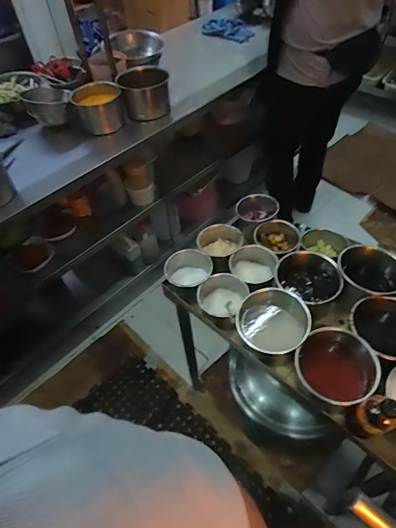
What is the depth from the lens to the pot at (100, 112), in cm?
127.2
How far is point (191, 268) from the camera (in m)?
0.900
